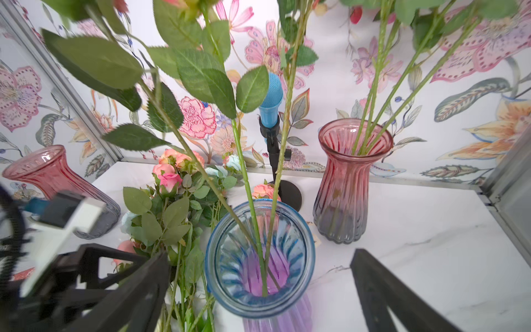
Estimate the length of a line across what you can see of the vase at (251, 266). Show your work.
Actual size ~ 9.3 cm
Edges: (205, 266), (313, 266)
Size in pixels = 313 - 205 = 108 px
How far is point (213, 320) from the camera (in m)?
0.309
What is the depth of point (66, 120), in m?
0.635
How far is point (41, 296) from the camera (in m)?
0.177
